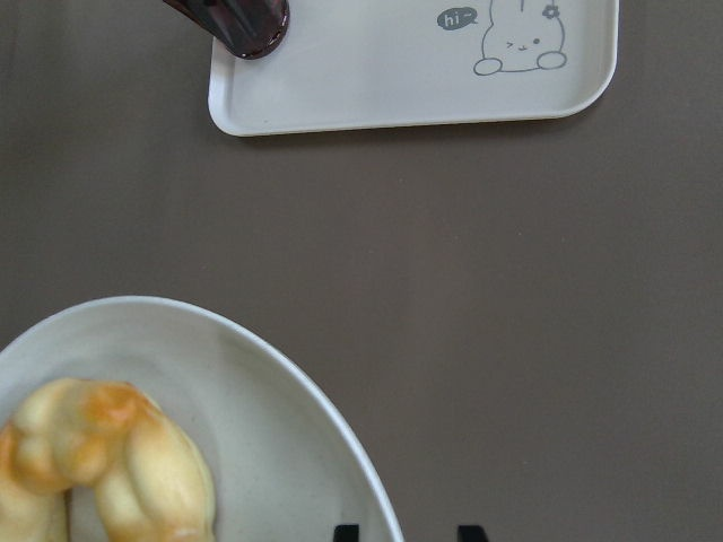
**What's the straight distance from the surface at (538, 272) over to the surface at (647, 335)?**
Taking depth into account, the surface at (538, 272) and the surface at (647, 335) are 7.3 centimetres apart.

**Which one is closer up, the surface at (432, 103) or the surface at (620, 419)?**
Weighing the surface at (432, 103) against the surface at (620, 419) for camera distance, the nearer is the surface at (620, 419).

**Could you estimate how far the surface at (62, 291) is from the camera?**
The surface at (62, 291) appears at a camera distance of 50.2 centimetres.

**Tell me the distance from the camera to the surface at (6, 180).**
The distance from the camera to the surface at (6, 180) is 54.6 centimetres.

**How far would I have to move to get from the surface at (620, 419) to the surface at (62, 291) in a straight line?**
The surface at (620, 419) and the surface at (62, 291) are 48.7 centimetres apart.

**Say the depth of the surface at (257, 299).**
From the lens, the surface at (257, 299) is about 41.8 centimetres away.

